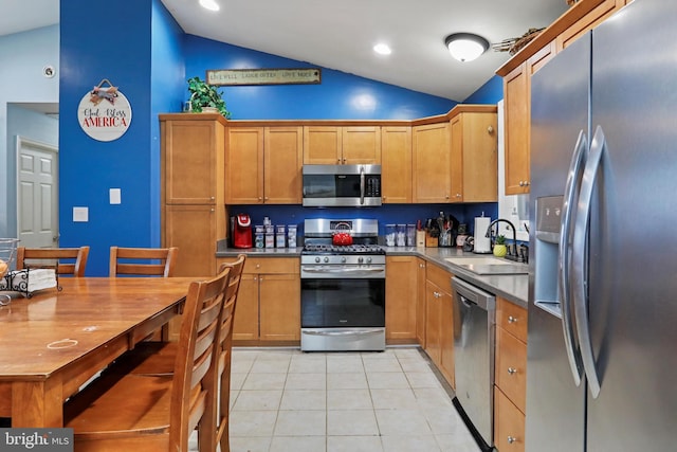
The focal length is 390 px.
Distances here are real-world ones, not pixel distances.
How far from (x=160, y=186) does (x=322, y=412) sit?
243 centimetres

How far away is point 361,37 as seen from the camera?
3.40 meters

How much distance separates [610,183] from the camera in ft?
3.21

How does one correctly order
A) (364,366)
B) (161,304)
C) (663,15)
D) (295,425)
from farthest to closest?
(364,366) → (295,425) → (161,304) → (663,15)

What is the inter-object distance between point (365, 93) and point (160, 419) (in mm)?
3801

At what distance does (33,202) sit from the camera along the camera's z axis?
14.7 ft

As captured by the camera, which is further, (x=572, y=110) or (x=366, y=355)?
(x=366, y=355)

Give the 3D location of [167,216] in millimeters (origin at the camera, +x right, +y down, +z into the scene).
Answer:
(-1576, -88, 3598)

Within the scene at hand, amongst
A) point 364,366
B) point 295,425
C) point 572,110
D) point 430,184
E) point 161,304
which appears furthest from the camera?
point 430,184

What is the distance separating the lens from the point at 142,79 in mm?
3350

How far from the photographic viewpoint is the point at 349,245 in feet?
13.5

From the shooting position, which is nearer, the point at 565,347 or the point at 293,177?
the point at 565,347

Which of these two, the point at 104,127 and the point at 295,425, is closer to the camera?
the point at 295,425

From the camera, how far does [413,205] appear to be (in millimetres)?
4305

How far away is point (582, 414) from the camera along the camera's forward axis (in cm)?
110

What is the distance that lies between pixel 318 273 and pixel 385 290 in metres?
0.65

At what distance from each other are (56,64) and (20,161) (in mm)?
1124

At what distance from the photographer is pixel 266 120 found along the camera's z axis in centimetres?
407

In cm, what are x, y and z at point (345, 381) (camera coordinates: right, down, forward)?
(5, 118, 295)

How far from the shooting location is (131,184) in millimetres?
3375

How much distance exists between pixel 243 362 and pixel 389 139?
2.54 m

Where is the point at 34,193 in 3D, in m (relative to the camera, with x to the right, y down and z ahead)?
(-3.52, -0.38, 4.51)

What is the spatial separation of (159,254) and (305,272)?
1.46m
